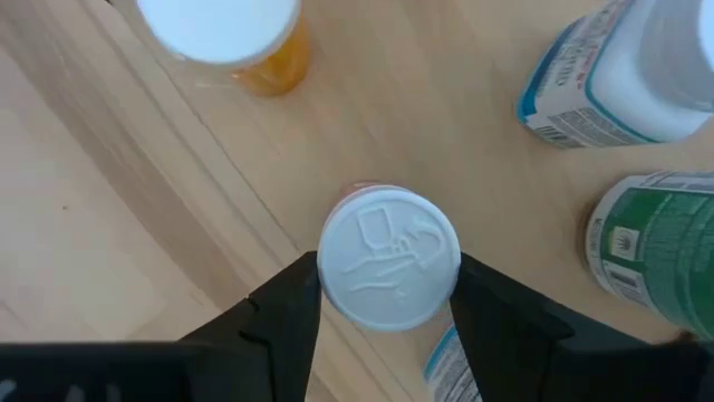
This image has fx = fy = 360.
1. Tell me the width of the white cap in the real world. [inches] Leave out the unit.
1.5
2. I need to know which is nearer the camera, the orange bottle seen at (235, 40) or the green bottle seen at (658, 251).
orange bottle
3. Please give distance of the orange bottle seen at (235, 40) from the green bottle seen at (658, 251). [inches] Leave out the unit.
6.2
4. distance from camera to the white cap (inches)? Leave out the unit.
3.7
